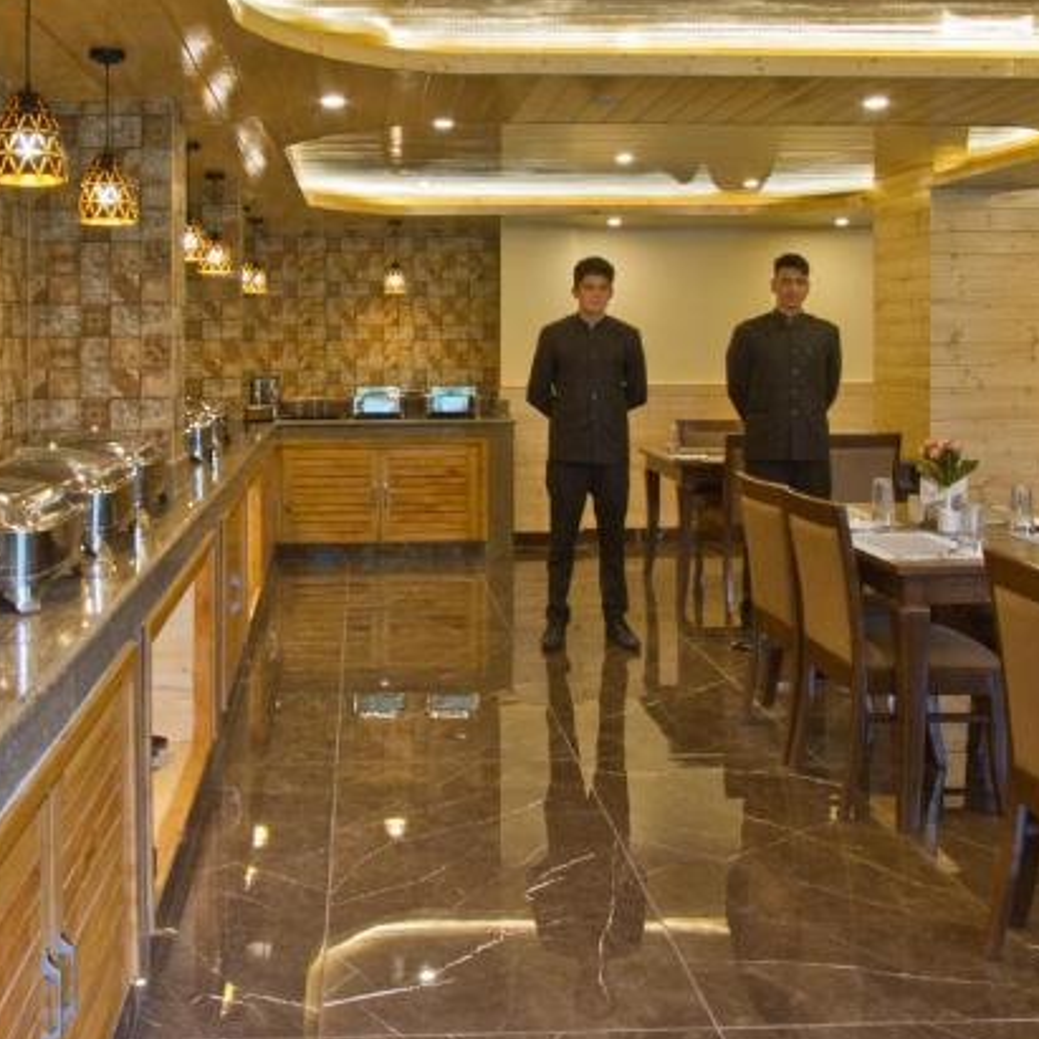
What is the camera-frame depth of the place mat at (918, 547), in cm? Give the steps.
Edge pixels: (851, 543), (982, 549)
Real span across the view ~ 40.3 cm
Span in pixels = sqrt((982 - 851)**2 + (549 - 543)**2) = 131 px
Focal length ~ 1310 px
Distance = focal length * real span / span in pixels = 1310 * 40.3 / 131 = 403.0 cm
